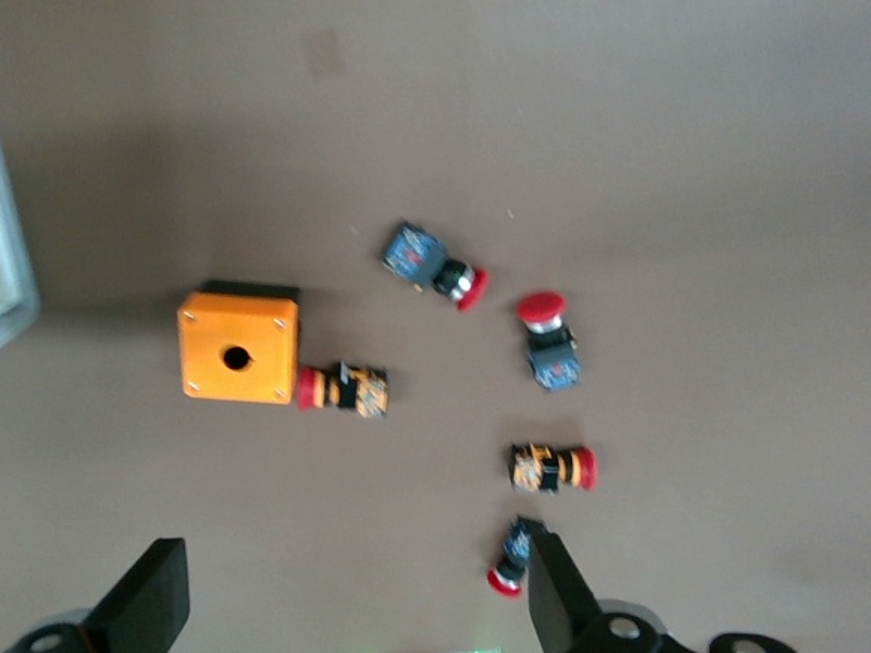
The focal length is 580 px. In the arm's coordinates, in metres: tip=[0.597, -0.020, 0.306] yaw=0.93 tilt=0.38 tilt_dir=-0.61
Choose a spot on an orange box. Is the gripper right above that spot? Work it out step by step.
Orange box: at (238, 347)
Going straight down, the gripper lands at: (376, 227)
Gap right in the picture ~ -0.104 m
Gap up in the picture ~ -0.073 m
Picture right, in the arm's axes = (cos(yaw), sin(yaw)) = (cos(0.93), sin(0.93)) = (0.598, 0.802)
Picture up, in the arm's axes = (-sin(yaw), cos(yaw)) = (-0.802, 0.598)
Move = gap right * picture right + gap up * picture up = -0.104 * (0.598, 0.802) + (-0.073) * (-0.802, 0.598) = (-0.004, -0.127) m
New position = tip + move = (0.597, -0.020) + (-0.004, -0.127) = (0.593, -0.147) m
Distance to move = sqrt((-0.004)**2 + (-0.127)**2) = 0.127 m
Lined up (within 0.02 m)? 0.127 >= 0.02, so no
